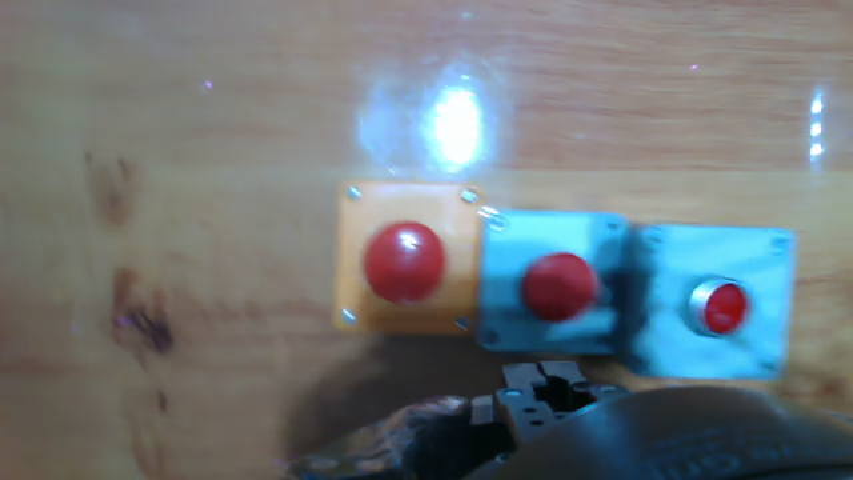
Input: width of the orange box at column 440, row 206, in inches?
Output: About 2.8 inches.
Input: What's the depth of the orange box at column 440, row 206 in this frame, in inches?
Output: 11.9 inches, roughly.
